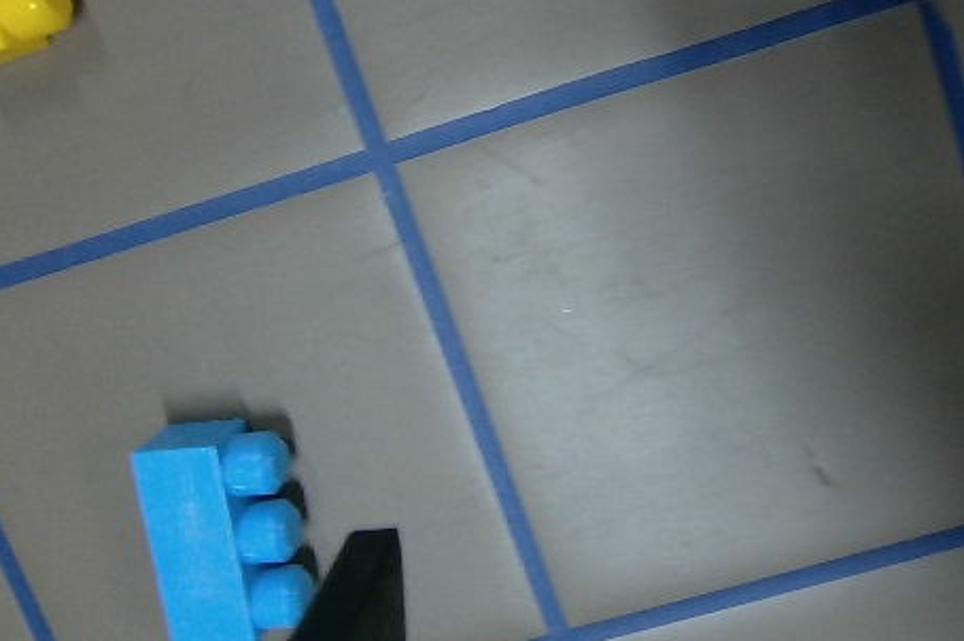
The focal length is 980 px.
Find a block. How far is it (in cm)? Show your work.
Position in the image: (224, 538)
Edge pixels: (149, 548), (299, 520)
Size in the image = √((299 − 149)² + (548 − 520)²) = 153 px
Actual size ≈ 6.3 cm
Depth = focal length × actual size / size in the image = 980 × 6.3 / 153 = 40.4 cm
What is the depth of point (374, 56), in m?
0.418
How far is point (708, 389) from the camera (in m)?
0.436
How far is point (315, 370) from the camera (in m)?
0.443
